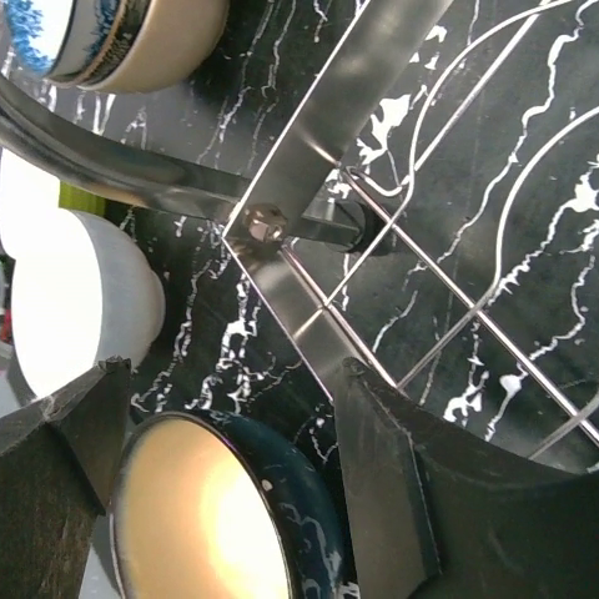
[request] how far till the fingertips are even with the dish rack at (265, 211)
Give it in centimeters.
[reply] 6.1 centimeters
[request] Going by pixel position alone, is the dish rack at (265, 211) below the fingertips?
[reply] no
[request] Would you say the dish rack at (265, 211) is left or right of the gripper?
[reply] right
